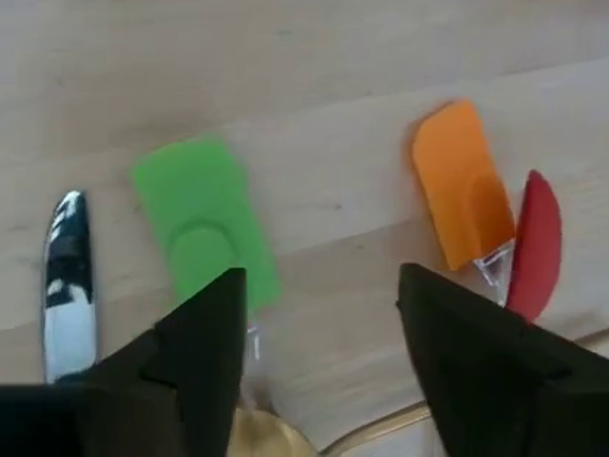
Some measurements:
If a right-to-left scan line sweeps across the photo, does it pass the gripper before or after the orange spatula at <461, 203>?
After
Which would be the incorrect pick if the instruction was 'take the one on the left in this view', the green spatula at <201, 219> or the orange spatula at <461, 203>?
The orange spatula
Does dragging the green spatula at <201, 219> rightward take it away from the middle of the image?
No
